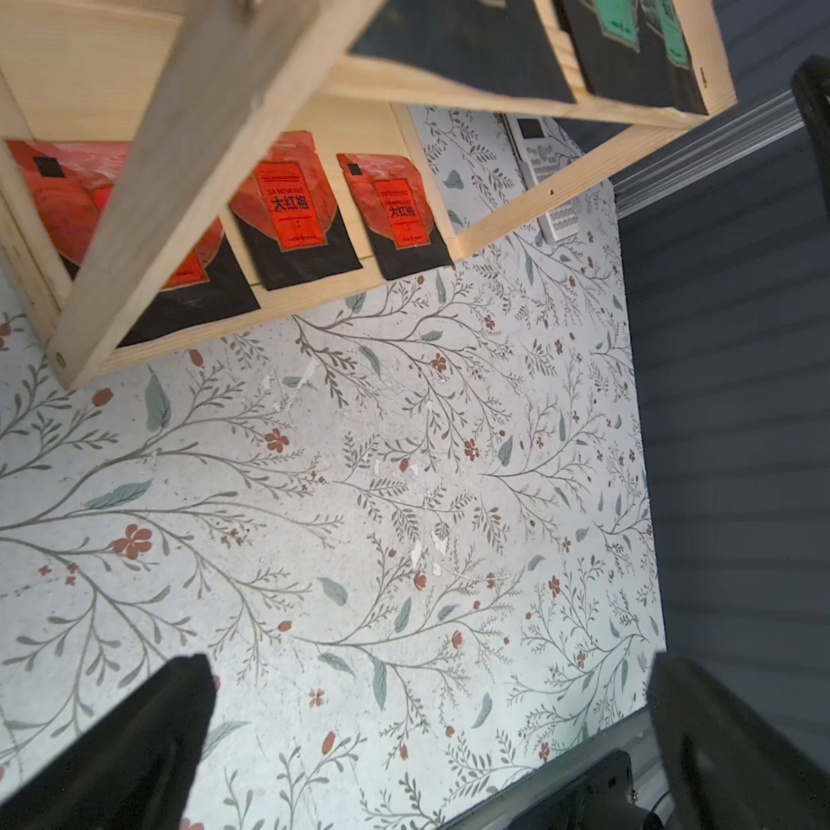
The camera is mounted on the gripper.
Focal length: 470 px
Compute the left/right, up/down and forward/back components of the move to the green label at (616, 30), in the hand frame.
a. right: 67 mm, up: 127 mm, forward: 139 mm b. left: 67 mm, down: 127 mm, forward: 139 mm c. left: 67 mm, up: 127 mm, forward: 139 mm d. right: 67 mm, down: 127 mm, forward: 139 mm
a.
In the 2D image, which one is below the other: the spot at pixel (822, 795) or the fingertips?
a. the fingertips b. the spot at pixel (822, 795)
b.
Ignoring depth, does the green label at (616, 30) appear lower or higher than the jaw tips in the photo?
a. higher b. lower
a.
